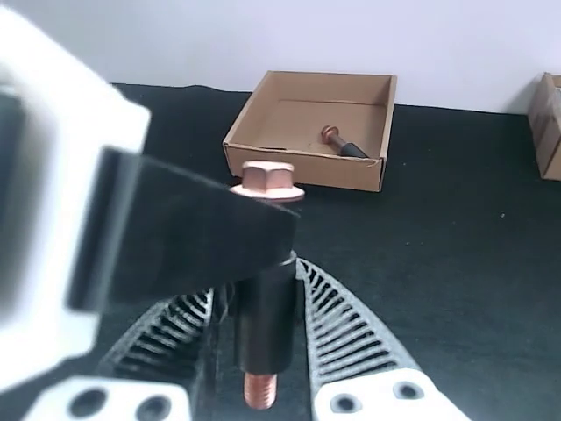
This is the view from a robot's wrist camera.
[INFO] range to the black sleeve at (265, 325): 4.9 inches.
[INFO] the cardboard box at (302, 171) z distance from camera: 16.3 inches.
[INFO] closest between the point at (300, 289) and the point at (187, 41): The point at (300, 289).
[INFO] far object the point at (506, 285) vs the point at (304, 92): The point at (304, 92).
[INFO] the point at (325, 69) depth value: 19.4 inches.
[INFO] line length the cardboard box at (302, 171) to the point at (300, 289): 11.7 inches.
